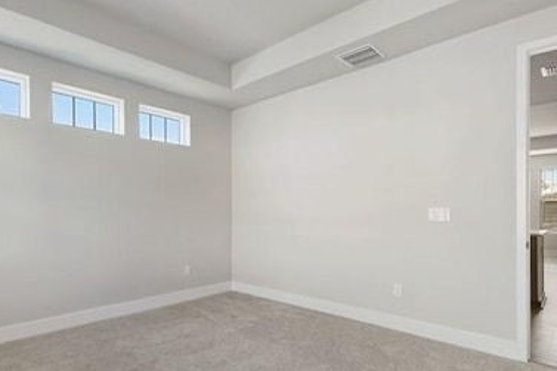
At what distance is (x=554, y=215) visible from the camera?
10119mm

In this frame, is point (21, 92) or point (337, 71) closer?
point (21, 92)

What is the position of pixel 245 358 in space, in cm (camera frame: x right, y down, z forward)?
(-29, 145, 283)

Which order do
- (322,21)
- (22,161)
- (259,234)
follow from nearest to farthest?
(22,161), (322,21), (259,234)

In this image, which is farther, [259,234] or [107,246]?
[259,234]

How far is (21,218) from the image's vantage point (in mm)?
3108

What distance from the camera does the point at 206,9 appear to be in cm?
343

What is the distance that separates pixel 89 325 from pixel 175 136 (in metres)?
2.64

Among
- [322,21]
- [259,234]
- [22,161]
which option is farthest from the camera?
[259,234]

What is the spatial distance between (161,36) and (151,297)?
3.02m

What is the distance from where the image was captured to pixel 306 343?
324 centimetres

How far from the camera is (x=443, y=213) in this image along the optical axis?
3.63 metres

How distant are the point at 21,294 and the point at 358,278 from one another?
351 centimetres

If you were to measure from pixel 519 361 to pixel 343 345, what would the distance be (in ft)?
4.39

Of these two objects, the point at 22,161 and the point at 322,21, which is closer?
the point at 22,161

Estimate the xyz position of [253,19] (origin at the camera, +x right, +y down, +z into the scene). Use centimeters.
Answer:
(-29, -159, 368)

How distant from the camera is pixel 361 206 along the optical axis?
4170 millimetres

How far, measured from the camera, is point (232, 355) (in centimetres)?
288

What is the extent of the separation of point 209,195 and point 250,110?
139cm

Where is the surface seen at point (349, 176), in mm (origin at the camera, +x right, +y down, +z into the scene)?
(759, -70, 4295)

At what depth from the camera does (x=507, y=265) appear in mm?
3248

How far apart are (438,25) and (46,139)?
3.75 meters

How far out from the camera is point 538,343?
3.52 metres
